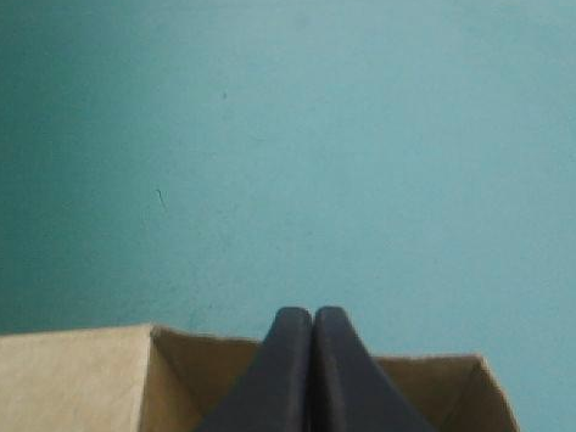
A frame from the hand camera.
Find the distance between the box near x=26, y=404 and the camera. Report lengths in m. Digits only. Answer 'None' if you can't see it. 0.183
